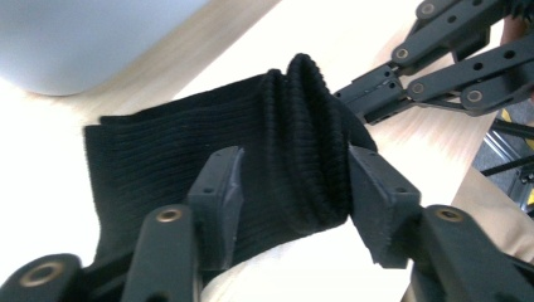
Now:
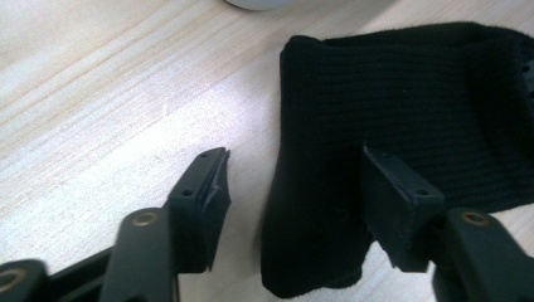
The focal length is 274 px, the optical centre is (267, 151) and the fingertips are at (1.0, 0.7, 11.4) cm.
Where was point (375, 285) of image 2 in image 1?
out of view
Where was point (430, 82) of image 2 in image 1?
[234, 135]
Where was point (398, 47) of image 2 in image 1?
[197, 110]
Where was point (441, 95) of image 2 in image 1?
[247, 143]
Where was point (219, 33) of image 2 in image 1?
[35, 120]
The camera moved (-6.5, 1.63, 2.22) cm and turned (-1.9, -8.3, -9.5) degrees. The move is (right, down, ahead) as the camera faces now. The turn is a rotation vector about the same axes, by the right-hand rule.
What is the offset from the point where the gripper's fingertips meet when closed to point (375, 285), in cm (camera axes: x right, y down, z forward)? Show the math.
Same point in image 1: out of view, so can't triangulate
Depth ~ 11.9 cm
Right of the camera = (x - centre x) * depth / focal length = (375 - 267) * 11.9 / 274 = 4.7 cm
Down from the camera = (y - centre y) * depth / focal length = (285 - 151) * 11.9 / 274 = 5.8 cm
From the fingertips = (right, down, depth) - fingertips = (4.7, 5.8, 11.9) - (1.0, 0.7, 11.4) = (3.7, 5.1, 0.5) cm
If I closed now, would that point be between the fingertips? no
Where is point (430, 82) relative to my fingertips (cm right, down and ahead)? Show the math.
Same point in image 1: (234, 135)
Lens distortion: small
Corrected for the turn = (234, 135) rotated by (1.9, 8.3, 9.5) degrees = (277, 124)
Shift in x = 277 - 430 = -153 px
Pixels from centre = 277 - 267 = 10 px
Depth = (focal length * move right - pixels from centre * move ahead) / shift = (274 * (-6.5) - 10 * 2.22) / (-153) = (-1781 - 22.2) / (-153) = -1803.2 / (-153) = 11.8 cm
Right of the camera = (x - centre x) * depth / focal length = (430 - 267) * 11.8 / 274 = 7.0 cm
Down from the camera = (y - centre y) * depth / focal length = (82 - 151) * 11.8 / 274 = -3.0 cm
From the fingertips = (right, down, depth) - fingertips = (7.0, -3.0, 11.8) - (1.0, 0.7, 11.4) = (6.0, -3.7, 0.4) cm
If I closed now, would that point be between the fingertips? no
